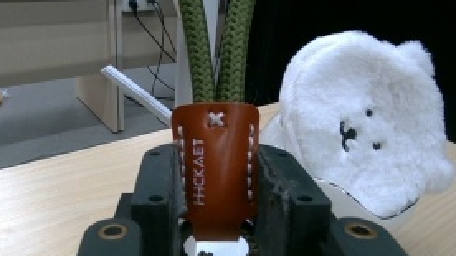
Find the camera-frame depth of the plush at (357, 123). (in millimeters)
Approximately 271 mm.

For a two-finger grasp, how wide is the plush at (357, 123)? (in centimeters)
Approximately 14.3 cm.

